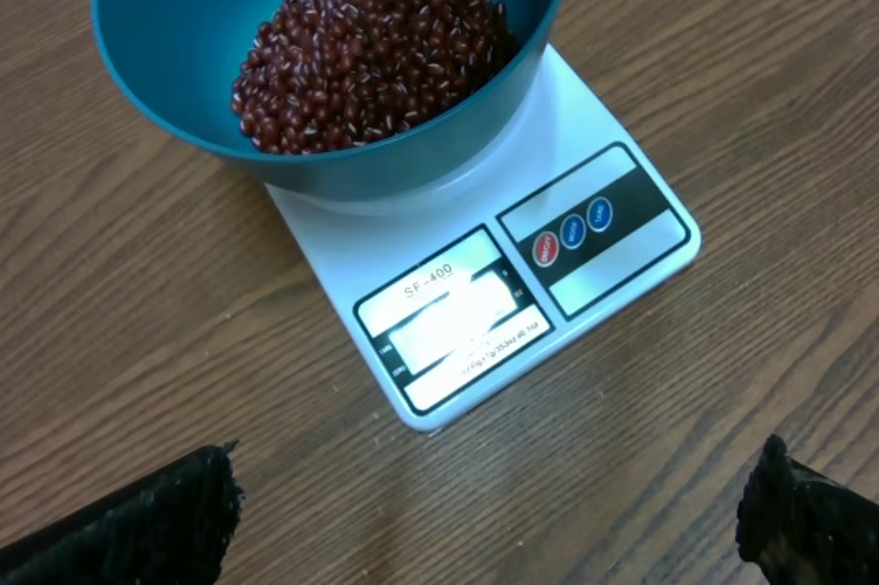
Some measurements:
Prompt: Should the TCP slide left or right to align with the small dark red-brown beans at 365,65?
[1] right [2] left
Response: 2

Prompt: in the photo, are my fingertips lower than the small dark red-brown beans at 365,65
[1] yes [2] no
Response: 1

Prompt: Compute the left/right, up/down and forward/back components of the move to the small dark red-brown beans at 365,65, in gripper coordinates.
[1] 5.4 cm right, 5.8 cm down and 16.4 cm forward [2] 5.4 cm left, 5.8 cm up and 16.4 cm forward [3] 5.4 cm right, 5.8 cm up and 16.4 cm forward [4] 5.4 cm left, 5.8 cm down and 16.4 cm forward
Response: 2

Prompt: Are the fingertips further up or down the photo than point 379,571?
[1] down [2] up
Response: 2

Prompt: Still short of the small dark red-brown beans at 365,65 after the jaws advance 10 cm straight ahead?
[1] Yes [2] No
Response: 1

